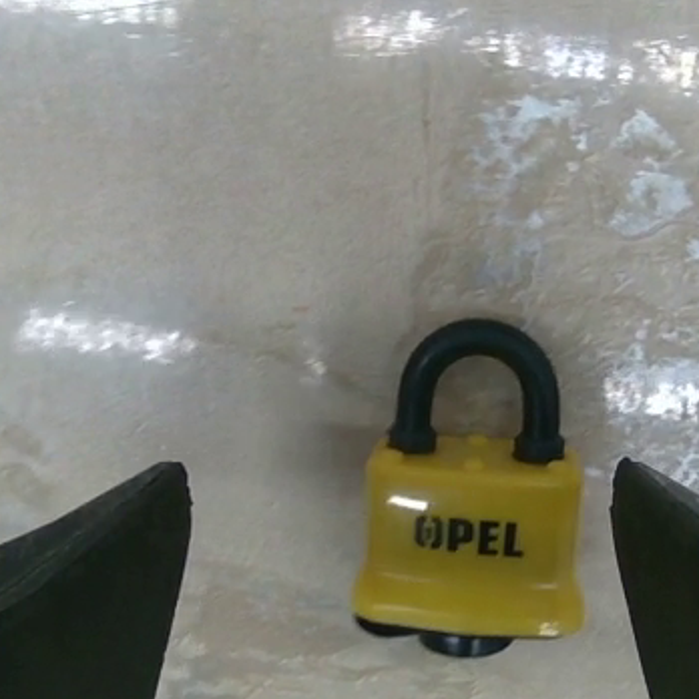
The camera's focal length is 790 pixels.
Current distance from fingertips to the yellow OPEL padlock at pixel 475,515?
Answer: 1.8 centimetres
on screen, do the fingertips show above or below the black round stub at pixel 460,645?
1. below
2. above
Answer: 2. above
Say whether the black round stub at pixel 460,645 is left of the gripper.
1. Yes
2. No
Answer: 2. No
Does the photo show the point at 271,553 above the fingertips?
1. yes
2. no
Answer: 2. no
